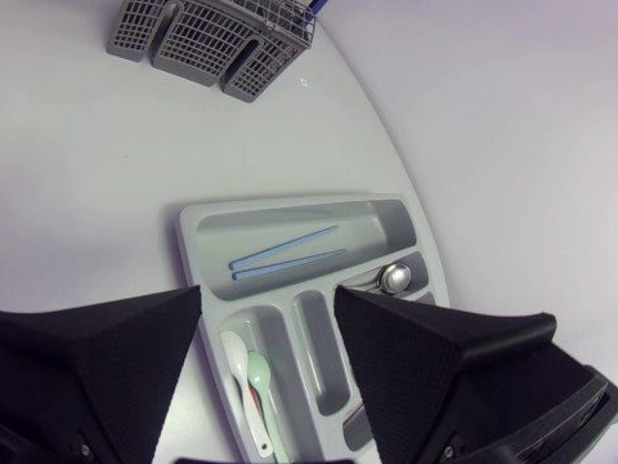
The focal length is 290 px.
measured depth of the spot at (231, 21) (mm) = 238
the spot at (447, 169) distance from viewpoint (mm) = 620
larger camera distance the spot at (54, 210) or the spot at (164, 302) = spot at (54, 210)
shallower of the spot at (519, 152) and the spot at (95, 14) = spot at (95, 14)
